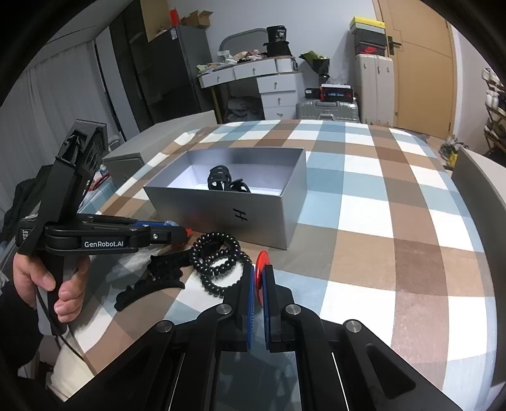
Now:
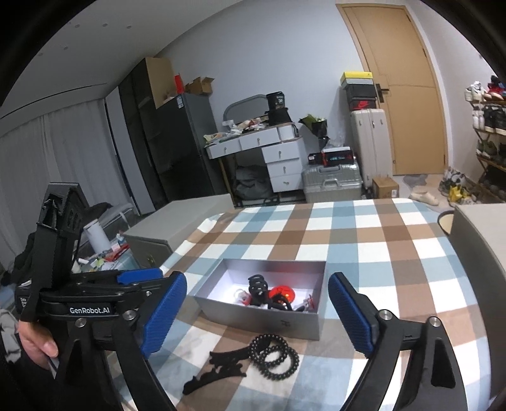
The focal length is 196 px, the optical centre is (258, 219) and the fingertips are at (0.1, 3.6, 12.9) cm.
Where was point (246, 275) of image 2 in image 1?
[210, 168]
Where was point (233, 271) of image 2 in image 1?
[197, 166]
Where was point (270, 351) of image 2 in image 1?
[218, 256]
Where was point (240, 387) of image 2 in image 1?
[176, 302]
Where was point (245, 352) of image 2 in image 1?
[187, 256]
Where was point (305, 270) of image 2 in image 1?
[278, 161]
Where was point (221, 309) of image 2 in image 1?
[170, 198]
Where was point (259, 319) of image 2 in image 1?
[209, 209]
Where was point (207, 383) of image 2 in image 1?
[142, 296]
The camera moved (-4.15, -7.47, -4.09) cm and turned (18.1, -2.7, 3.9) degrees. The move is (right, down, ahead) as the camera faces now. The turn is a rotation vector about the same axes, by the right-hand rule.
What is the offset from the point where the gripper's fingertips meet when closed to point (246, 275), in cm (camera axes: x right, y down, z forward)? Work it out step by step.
Same point in image 1: (210, 168)
Lens distortion: too large to triangulate
Estimated depth: about 33.5 cm
Right of the camera: about -2.2 cm
Down from the camera: about 9.8 cm
Offset = (right, down, depth) - fingertips = (-2.2, 9.8, 33.5) - (0.1, 3.6, 12.9) = (-2.3, 6.2, 20.6) cm
If I closed now, would that point be between the fingertips? no
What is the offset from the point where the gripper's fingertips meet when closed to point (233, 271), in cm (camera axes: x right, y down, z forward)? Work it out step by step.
Same point in image 1: (197, 166)
Lens distortion: too large to triangulate
Estimated depth: about 34.3 cm
Right of the camera: about -4.6 cm
Down from the camera: about 9.3 cm
Offset = (right, down, depth) - fingertips = (-4.6, 9.3, 34.3) - (0.1, 3.6, 12.9) = (-4.7, 5.7, 21.4) cm
If I closed now, would that point be between the fingertips? no
